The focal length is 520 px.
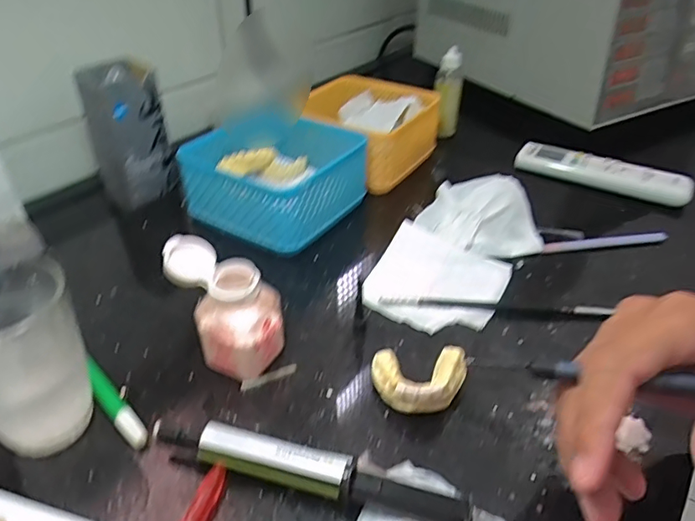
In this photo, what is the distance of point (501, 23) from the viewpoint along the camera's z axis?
678 mm

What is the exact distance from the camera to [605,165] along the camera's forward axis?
1.862 ft

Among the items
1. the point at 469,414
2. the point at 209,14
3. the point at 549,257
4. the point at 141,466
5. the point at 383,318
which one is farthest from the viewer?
the point at 209,14

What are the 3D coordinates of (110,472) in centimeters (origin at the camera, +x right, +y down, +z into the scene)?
(-12.6, 11.3, 27.5)

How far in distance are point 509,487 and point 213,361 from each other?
0.186 metres

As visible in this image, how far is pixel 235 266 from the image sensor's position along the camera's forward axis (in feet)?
1.013

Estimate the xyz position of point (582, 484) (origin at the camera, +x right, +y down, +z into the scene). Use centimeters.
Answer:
(8.2, 7.8, 18.0)

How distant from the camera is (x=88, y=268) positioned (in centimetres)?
42.8

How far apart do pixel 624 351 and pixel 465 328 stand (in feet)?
0.570

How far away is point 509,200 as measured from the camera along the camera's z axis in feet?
1.451

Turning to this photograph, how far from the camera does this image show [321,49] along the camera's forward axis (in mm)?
1060

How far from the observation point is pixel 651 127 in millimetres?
726

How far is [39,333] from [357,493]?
18.0 centimetres

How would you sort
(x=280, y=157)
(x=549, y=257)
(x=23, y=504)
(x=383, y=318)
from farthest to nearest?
(x=280, y=157)
(x=549, y=257)
(x=383, y=318)
(x=23, y=504)

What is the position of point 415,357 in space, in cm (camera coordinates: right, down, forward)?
(4.6, 6.5, 34.7)

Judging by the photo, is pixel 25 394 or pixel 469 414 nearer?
pixel 25 394

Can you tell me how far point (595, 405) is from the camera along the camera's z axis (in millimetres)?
185

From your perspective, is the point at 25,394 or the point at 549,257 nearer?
the point at 25,394

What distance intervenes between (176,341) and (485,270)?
0.241 meters

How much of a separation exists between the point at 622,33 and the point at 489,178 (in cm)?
30.2

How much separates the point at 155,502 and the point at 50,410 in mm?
76

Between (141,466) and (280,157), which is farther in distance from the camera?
(280,157)

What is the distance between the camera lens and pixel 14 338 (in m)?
0.254
